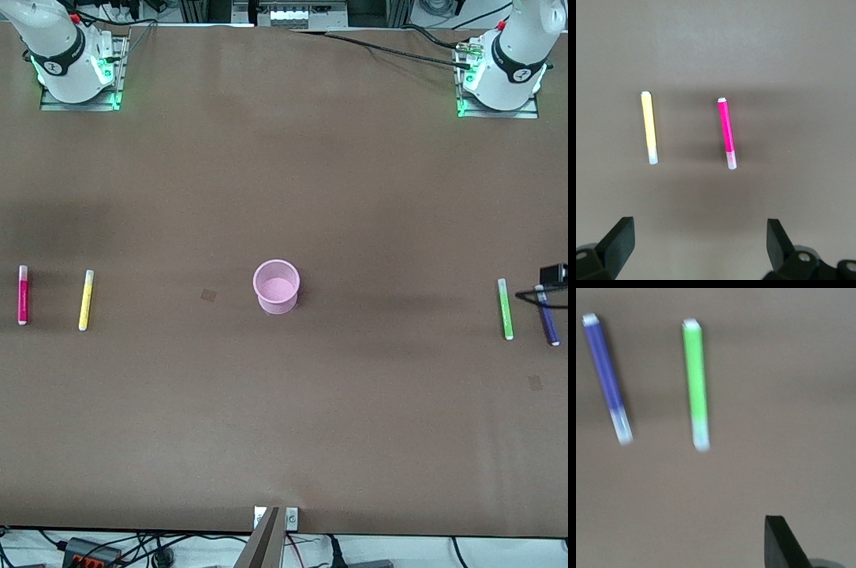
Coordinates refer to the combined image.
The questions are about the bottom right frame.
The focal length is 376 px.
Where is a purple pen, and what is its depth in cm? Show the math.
Location: (606, 379)
Opposite edges: (589, 314), (628, 443)
Size in pixels = sqrt((628 - 589)**2 + (443 - 314)**2) = 135 px
Real size ~ 13.9 cm
Depth = focal length * real size / size in pixels = 376 * 13.9 / 135 = 38.7 cm
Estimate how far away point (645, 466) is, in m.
0.41
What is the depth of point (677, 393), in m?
0.38
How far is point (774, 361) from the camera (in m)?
0.37
